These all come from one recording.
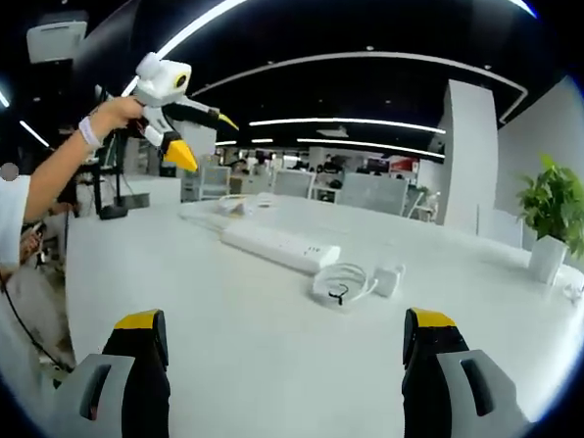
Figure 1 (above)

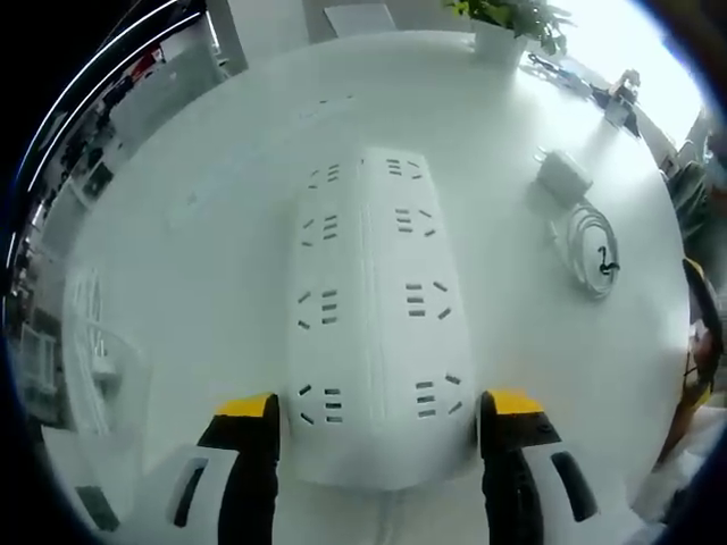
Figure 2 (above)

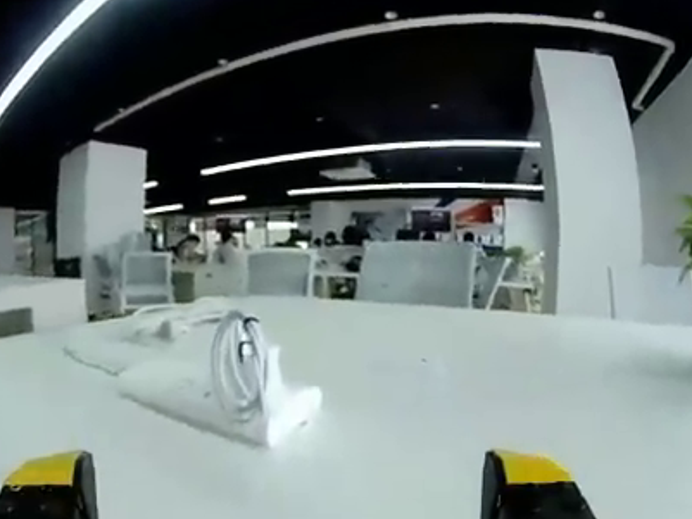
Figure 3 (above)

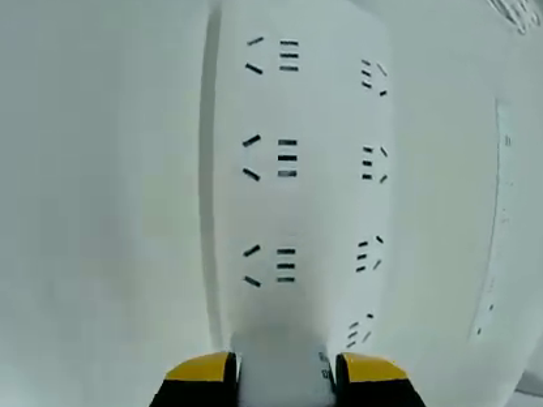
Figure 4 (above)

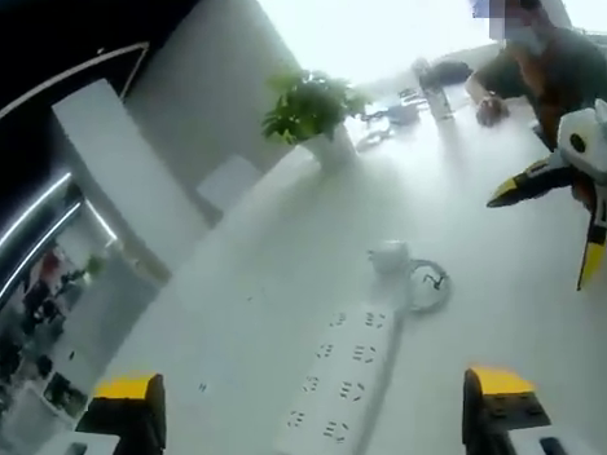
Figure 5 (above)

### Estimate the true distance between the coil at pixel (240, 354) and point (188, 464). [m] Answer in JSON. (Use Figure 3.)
{"result_m": 0.09}

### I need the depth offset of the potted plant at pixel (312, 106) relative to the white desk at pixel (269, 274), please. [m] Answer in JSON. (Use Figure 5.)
{"result_m": 0.19}

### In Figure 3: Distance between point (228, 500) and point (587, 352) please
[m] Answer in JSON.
{"result_m": 0.60}

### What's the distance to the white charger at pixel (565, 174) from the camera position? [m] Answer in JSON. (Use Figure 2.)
{"result_m": 0.14}

